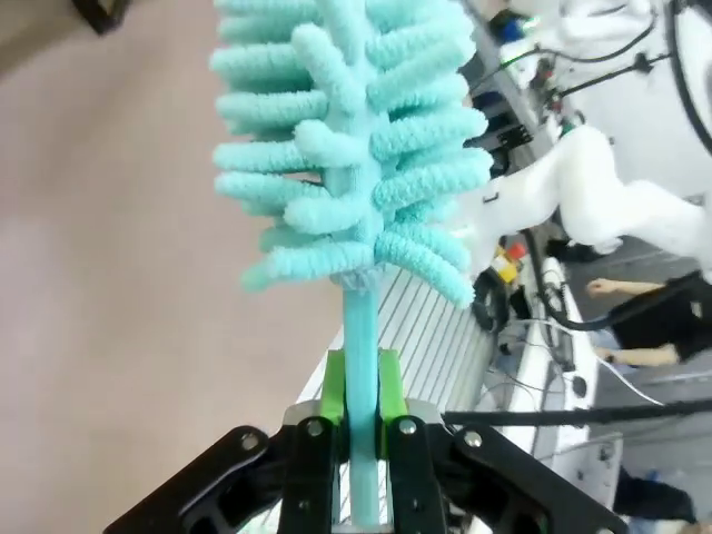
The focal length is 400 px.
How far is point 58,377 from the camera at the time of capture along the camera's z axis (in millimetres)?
253

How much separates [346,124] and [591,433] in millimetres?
1398

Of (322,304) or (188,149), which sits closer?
(188,149)

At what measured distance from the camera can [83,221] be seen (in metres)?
0.288

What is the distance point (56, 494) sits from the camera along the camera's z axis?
224 mm

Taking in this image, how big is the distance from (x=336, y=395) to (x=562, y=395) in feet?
3.523

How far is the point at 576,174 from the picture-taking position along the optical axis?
24.08 inches

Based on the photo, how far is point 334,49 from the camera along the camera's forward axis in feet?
0.267

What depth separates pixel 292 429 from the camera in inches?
4.09

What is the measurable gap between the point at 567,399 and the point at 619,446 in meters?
0.266

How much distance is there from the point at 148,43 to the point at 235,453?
430 mm

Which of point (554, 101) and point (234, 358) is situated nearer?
point (234, 358)

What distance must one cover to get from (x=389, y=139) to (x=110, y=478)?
0.340 m

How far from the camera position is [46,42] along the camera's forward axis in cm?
26.1

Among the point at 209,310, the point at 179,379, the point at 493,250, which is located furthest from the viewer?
the point at 493,250

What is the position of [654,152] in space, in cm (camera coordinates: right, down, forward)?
(236.7, -95.5, 249.0)

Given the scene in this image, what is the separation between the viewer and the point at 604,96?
2.398 metres

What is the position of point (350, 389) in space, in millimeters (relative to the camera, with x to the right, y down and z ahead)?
(-2, 35, 117)

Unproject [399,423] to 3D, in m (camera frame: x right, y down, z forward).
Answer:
(0.012, 0.042, 0.107)

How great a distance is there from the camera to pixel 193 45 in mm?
381

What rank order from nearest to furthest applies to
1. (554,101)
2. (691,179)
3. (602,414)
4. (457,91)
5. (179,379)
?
(457,91) < (179,379) < (602,414) < (554,101) < (691,179)

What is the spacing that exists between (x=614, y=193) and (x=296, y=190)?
67.6 cm

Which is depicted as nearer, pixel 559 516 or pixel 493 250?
pixel 559 516
